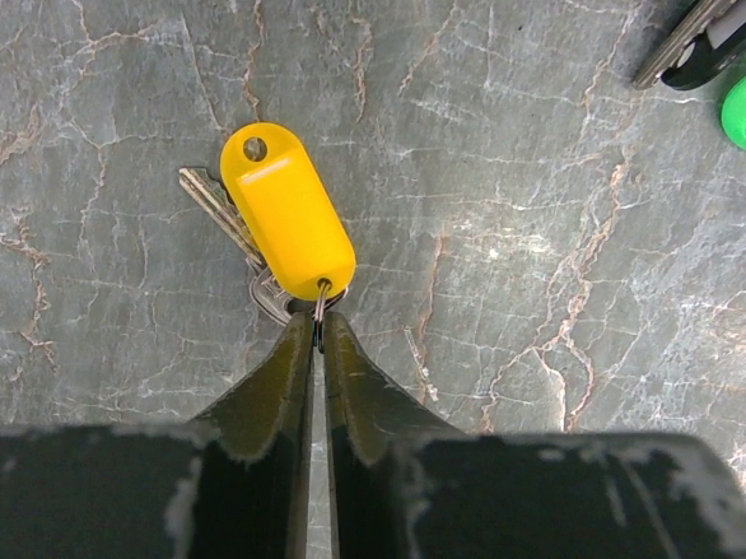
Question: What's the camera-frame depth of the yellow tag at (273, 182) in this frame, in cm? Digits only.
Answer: 12.6

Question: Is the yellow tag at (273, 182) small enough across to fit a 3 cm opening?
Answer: Yes

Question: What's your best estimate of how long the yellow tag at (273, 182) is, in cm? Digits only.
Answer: 4.6

